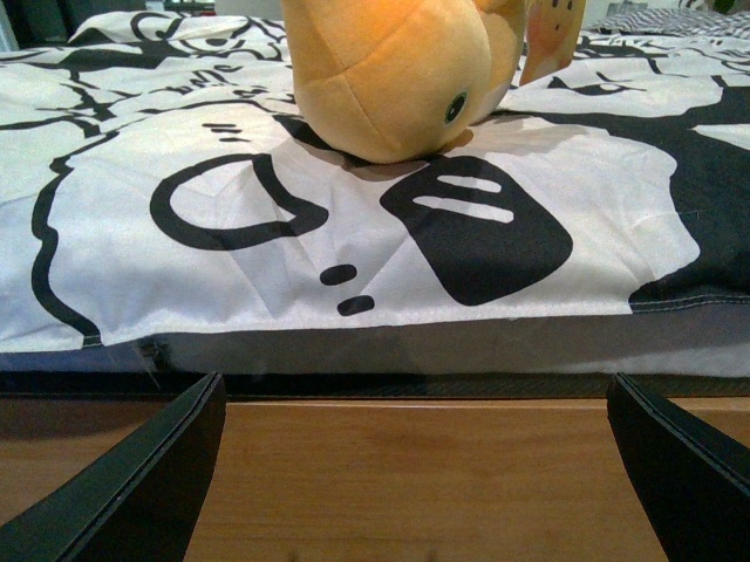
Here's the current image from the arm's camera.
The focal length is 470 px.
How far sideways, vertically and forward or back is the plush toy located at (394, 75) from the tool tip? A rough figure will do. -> 0mm left / 48mm up / 146mm forward
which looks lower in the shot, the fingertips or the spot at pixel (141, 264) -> the fingertips
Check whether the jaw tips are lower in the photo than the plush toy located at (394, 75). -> yes
